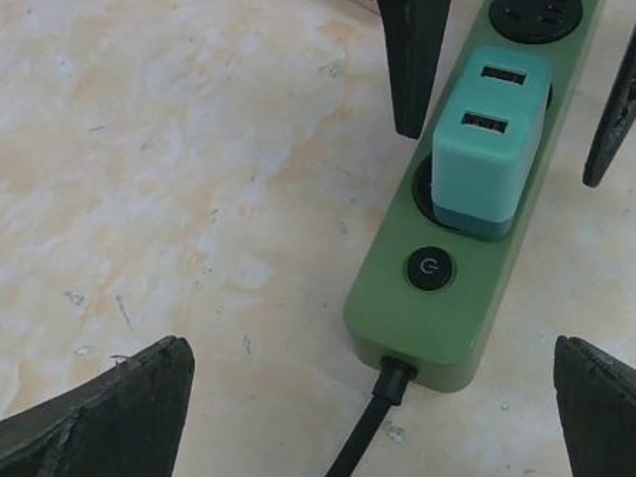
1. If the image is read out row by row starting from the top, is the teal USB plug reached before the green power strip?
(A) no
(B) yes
B
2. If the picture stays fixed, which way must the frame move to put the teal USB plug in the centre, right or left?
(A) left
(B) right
B
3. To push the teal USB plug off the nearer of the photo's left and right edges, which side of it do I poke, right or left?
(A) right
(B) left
B
